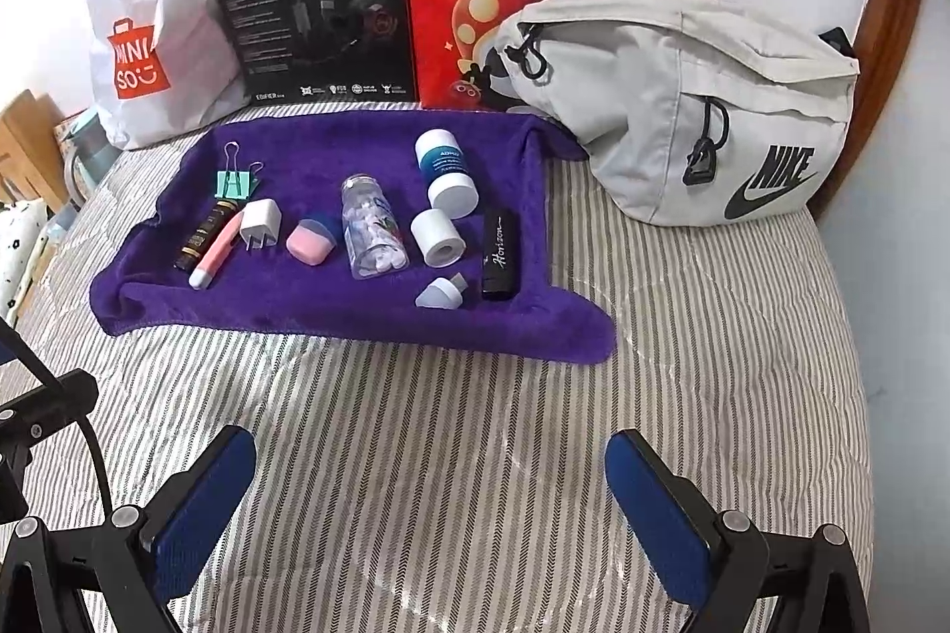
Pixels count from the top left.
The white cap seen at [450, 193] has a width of 3.5 centimeters.
